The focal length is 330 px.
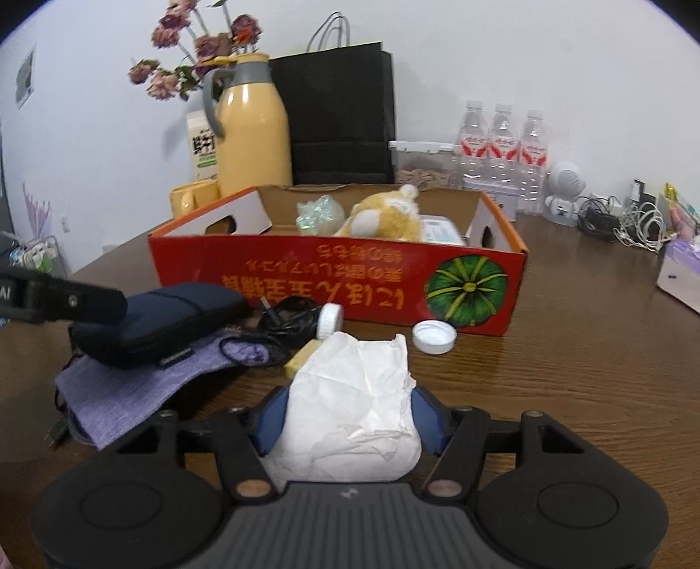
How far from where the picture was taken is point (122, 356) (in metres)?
0.14

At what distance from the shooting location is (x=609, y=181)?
19.89 inches

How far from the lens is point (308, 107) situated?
0.54 meters

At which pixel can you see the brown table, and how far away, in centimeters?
[569,350], 21.7 centimeters

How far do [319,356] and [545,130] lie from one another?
0.68m

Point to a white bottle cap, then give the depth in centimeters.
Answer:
(433,337), 22.1 centimeters

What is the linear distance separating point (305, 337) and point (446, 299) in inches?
4.07

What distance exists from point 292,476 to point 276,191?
1.389 feet

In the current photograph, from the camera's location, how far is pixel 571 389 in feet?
0.60

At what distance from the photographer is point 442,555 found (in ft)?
0.13

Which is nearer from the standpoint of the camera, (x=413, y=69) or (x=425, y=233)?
(x=425, y=233)

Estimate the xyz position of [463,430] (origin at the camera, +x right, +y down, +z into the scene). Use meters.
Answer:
(0.031, 0.031, 0.081)

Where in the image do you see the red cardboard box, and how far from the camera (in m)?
(333, 284), 0.243 m

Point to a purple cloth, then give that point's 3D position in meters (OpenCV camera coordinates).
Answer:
(127,390), at (-0.125, 0.041, 0.147)

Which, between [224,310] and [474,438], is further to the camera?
[224,310]

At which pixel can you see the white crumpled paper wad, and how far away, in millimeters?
[355, 394], 126 millimeters

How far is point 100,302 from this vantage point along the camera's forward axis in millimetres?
122

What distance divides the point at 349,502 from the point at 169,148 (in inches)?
41.81

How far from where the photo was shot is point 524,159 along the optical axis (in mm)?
518

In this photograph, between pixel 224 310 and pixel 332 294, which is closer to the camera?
pixel 224 310

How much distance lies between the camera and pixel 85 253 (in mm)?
1164

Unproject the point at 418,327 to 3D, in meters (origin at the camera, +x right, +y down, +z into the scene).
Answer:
(0.048, 0.008, 0.230)
